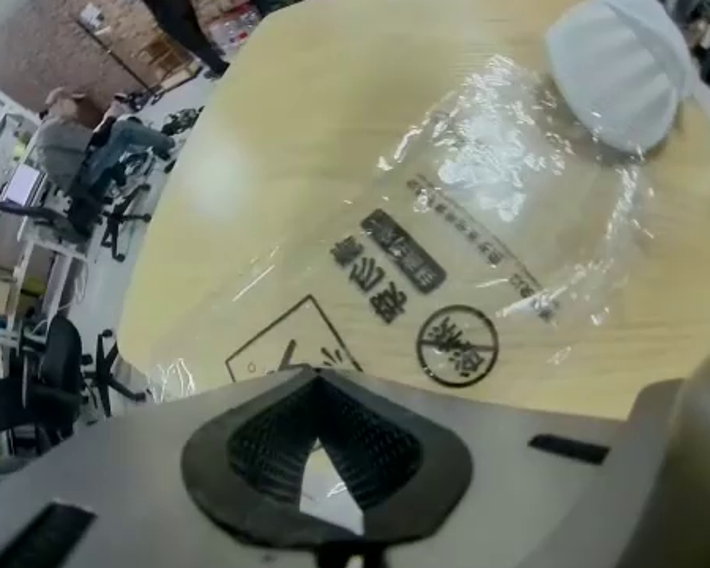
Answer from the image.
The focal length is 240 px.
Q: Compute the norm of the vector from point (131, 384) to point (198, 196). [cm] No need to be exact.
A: 164 centimeters
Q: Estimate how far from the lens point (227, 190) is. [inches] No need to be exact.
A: 6 inches
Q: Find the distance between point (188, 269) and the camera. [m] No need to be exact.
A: 0.15 meters
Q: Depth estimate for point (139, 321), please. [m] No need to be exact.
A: 0.15 meters
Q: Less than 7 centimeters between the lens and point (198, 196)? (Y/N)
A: N
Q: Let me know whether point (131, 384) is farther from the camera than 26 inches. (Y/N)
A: Y
